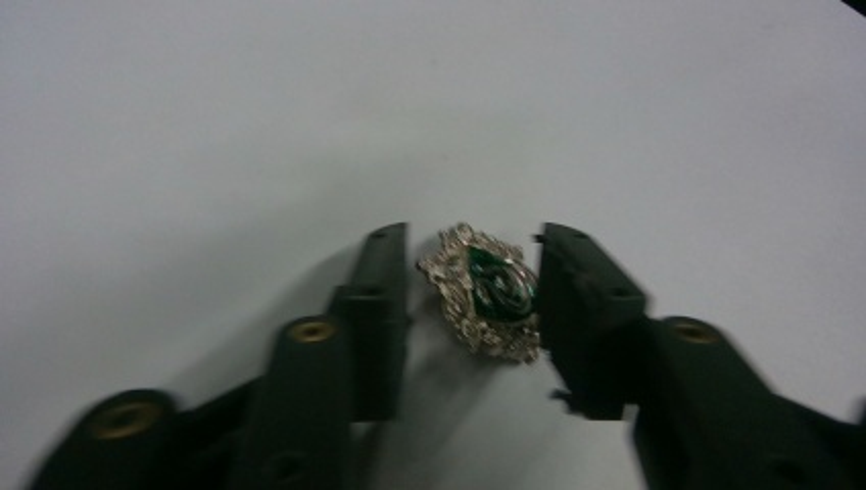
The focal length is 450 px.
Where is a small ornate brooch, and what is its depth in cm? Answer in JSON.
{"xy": [489, 292], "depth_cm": 10.8}
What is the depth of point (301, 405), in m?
0.056
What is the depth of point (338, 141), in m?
0.133
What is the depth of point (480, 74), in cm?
16.5
